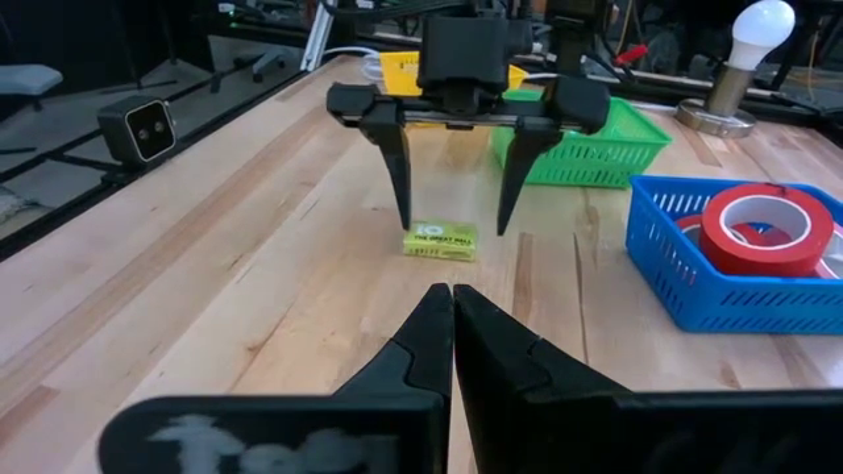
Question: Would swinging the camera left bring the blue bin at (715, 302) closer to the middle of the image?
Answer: no

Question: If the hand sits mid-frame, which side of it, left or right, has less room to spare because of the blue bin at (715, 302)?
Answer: right

